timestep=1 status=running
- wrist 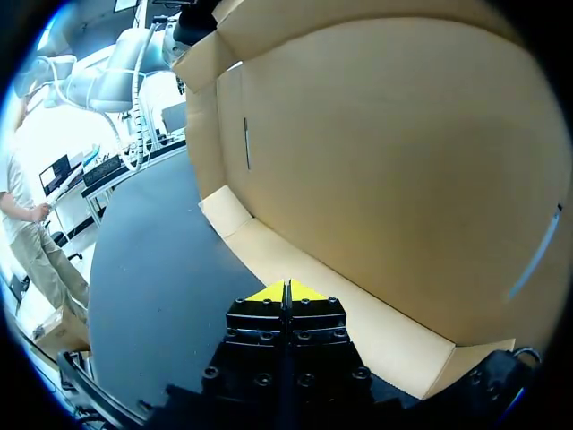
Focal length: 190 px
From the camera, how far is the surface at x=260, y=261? approximately 13.2 cm
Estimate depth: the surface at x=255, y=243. approximately 14.6 cm
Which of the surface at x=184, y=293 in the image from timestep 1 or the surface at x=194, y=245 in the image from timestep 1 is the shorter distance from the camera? the surface at x=184, y=293 in the image from timestep 1
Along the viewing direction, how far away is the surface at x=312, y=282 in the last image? approximately 11.3 cm
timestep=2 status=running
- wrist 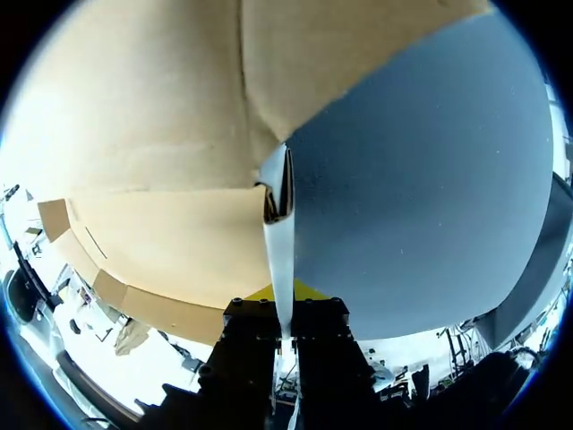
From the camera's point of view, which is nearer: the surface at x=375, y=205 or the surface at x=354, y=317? the surface at x=375, y=205
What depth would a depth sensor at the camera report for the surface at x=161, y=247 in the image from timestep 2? approximately 13.8 cm
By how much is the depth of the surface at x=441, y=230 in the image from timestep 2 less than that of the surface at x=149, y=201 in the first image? 12.1 cm
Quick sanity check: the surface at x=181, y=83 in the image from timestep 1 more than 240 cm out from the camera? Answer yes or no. no
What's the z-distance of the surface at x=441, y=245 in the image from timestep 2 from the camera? approximately 13.7 cm
